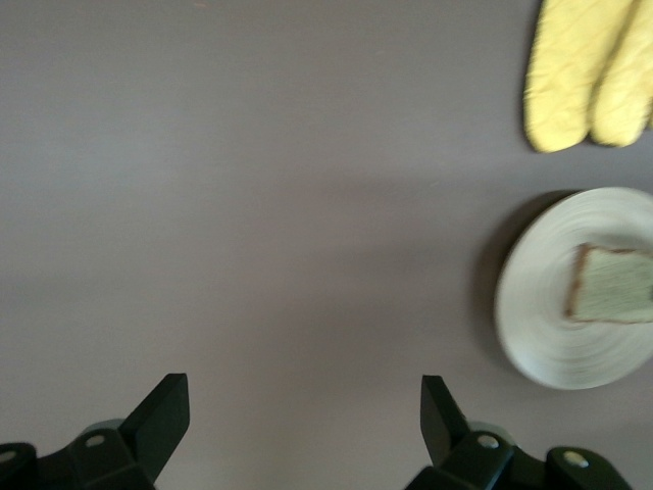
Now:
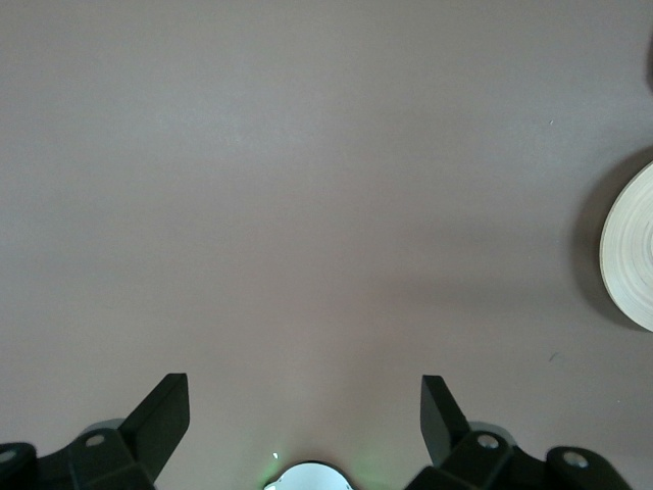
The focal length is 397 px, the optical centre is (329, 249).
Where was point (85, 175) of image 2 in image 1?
out of view
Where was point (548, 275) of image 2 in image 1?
[447, 337]
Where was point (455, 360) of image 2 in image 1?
[362, 440]
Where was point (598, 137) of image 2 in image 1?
[482, 192]
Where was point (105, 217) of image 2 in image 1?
out of view
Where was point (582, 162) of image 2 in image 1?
[469, 219]
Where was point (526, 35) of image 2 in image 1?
[400, 87]
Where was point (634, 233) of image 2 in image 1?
[524, 289]
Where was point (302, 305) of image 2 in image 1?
hidden
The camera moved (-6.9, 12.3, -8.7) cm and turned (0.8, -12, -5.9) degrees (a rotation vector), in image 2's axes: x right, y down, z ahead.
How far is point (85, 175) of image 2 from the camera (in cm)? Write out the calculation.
Match in image 1: out of view, so can't triangulate
Depth by eye ≈ 64.9 cm
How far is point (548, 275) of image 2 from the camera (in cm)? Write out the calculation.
Match in image 1: (447, 337)
Lens distortion: small
With the camera's turn undone = (447, 337) rotated by (-0.8, 12, 5.9) degrees = (534, 368)
Disparity in y = 368 - 275 = 93 px
Pixels from centre = 368 - 249 = 119 px
Depth = (focal length × move down - pixels from centre × move ahead) / disparity = (397 × 12.3 - 119 × (-8.7)) / 93 = (4883.1 - (-1035.3)) / 93 = 5918.4 / 93 = 63.6 cm
